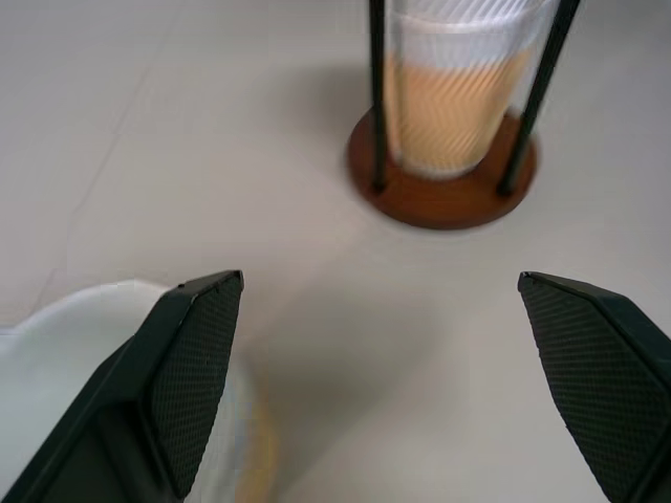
Give me the direct distance from the spot at 375,203 to the cup at 453,99.
(A) 6.7 cm (B) 3.4 cm (C) 2.4 cm (D) 4.8 cm
A
am i right that the spot at 375,203 is further from camera than the cup at 453,99
(A) No (B) Yes
B
As seen in the photo, which lies farther from the camera: the spot at 142,93 or the spot at 566,342?
(A) the spot at 566,342 (B) the spot at 142,93
B
